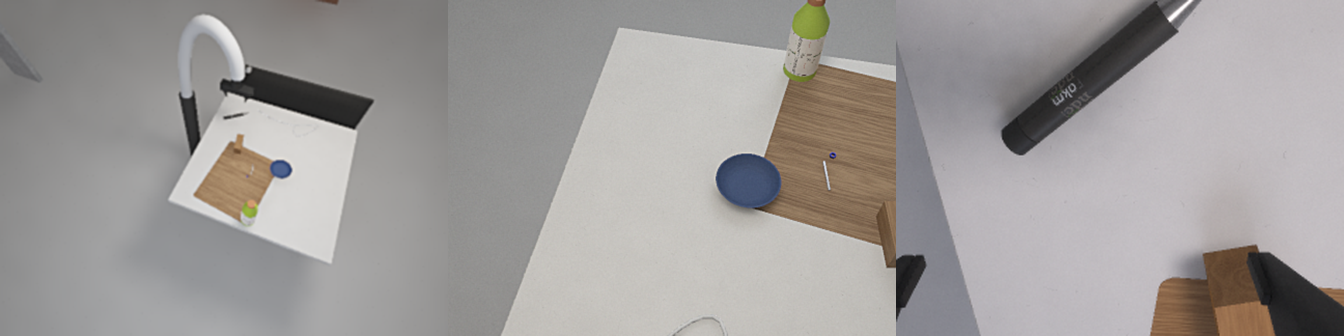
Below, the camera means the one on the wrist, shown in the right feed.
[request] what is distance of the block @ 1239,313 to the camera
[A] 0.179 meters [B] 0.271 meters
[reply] [B]
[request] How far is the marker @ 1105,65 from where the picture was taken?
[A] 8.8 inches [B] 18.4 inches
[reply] [A]
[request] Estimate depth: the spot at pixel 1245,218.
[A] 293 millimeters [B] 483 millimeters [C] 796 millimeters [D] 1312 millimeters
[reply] [A]
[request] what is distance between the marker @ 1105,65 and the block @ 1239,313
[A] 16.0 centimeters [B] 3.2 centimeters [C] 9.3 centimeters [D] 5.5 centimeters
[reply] [A]
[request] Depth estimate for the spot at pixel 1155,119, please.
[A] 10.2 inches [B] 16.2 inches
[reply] [A]
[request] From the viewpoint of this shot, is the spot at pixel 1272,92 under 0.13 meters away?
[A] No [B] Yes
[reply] [A]
